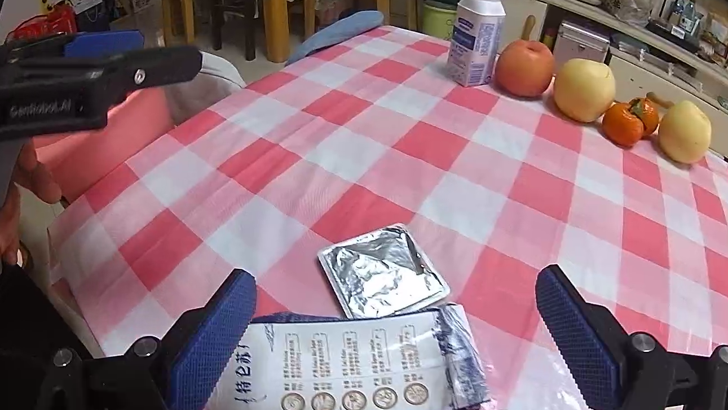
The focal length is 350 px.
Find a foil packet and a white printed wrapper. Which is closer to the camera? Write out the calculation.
Foil packet: at (382, 272), depth ≈ 20.5 cm
White printed wrapper: at (349, 371), depth ≈ 14.3 cm
Compare the depths: 14.3 < 20.5
Answer: white printed wrapper
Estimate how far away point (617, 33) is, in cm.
114.8
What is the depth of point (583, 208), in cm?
27.5
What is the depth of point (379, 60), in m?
0.456
